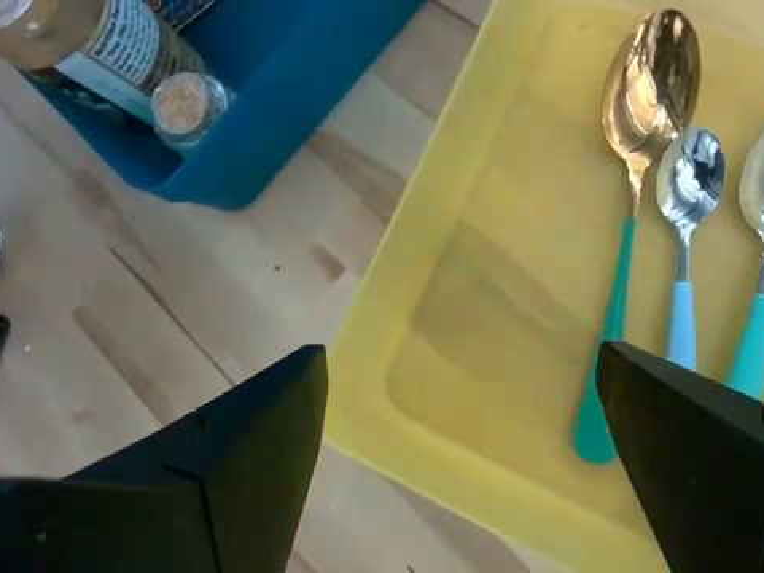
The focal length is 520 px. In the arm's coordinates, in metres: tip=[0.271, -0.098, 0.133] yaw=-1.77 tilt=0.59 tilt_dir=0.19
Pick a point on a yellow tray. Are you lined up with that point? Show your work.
Yellow tray: at (475, 319)
Where the gripper would land: (523, 377)
Error right in the image ≈ -0.023 m
Error up in the image ≈ 0.028 m
Image right, in the arm's axes = (cos(yaw), sin(yaw)) = (cos(-1.77), sin(-1.77)) = (-0.198, -0.980)
Image up, in the arm's axes = (-sin(yaw), cos(yaw)) = (0.980, -0.198)
Move = error right * image right + error up * image up = -0.023 * (-0.198, -0.980) + 0.028 * (0.980, -0.198) = (0.032, 0.017) m
New position = tip + move = (0.271, -0.098) + (0.032, 0.017) = (0.303, -0.081) m
Length of the move = sqrt(0.032^2 + 0.017^2) = 0.036 m
Lined up (within 0.02 m)? 0.036 >= 0.02, so no
